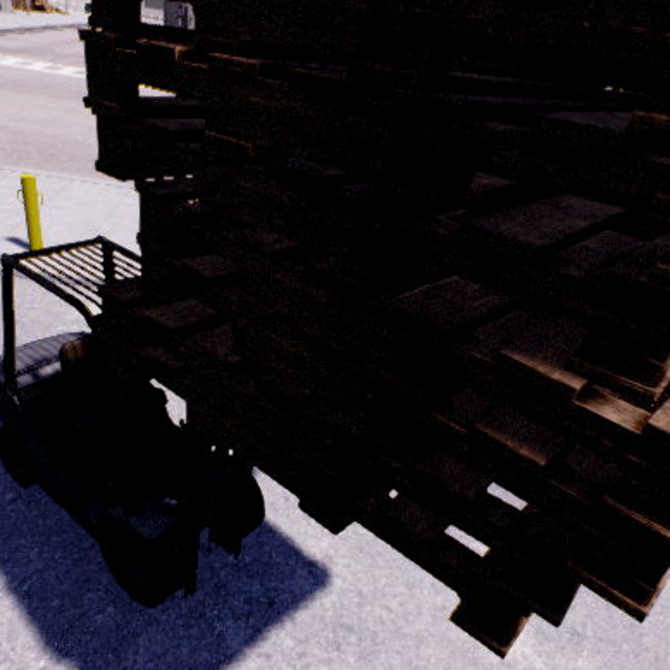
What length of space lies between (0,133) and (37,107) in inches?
180

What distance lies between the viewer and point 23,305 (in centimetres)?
760

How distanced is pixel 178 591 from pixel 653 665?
3.97m

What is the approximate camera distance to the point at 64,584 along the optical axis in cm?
398

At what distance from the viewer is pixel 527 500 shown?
1268mm

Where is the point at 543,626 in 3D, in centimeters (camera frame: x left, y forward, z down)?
(-177, 461, 251)

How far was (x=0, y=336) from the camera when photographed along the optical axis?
6.82 metres

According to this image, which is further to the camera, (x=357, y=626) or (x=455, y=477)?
(x=357, y=626)

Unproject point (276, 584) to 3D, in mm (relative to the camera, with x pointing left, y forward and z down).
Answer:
(502, 4398, 2119)

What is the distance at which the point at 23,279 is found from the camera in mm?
8265

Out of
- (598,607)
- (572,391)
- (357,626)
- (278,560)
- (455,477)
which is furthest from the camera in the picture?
(598,607)

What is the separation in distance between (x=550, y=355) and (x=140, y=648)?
149 inches

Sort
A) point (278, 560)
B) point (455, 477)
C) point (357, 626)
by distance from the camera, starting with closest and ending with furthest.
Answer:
point (455, 477) < point (357, 626) < point (278, 560)

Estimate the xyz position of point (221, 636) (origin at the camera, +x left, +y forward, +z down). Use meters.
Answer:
(0.87, 3.89, 2.30)

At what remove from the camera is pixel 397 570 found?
15.8 ft

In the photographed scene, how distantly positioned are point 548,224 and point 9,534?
477 centimetres

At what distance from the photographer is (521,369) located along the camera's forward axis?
3.97ft

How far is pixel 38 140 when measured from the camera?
52.7ft

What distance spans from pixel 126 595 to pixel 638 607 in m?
3.96

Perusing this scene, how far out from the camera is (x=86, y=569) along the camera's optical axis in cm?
414

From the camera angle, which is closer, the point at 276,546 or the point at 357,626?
the point at 357,626

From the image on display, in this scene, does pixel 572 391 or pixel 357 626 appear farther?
pixel 357 626

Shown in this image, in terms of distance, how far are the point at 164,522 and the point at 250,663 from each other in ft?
4.04
